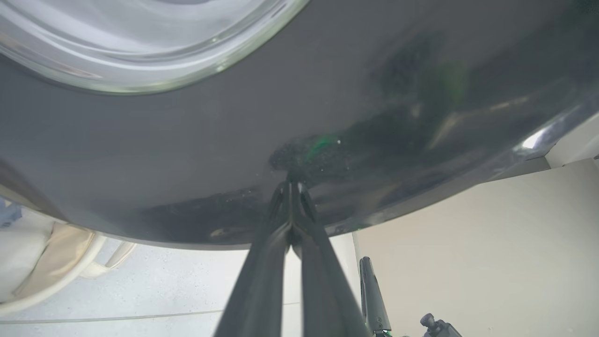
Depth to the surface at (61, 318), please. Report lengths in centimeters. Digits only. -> 38.0
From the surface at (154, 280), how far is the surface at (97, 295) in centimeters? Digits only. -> 12.8
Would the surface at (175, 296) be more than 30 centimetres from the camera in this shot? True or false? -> True
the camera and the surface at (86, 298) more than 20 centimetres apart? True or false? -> True
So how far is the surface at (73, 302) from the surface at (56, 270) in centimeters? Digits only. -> 26.3
